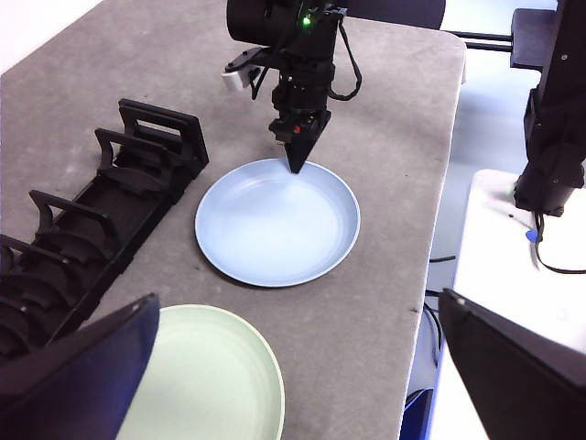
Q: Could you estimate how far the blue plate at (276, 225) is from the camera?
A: Approx. 0.524 m
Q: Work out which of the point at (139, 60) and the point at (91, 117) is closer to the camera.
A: The point at (91, 117)
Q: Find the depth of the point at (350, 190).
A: Approx. 0.533 m
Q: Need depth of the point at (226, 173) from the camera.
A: Approx. 0.590 m
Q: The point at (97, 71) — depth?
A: Approx. 0.756 m
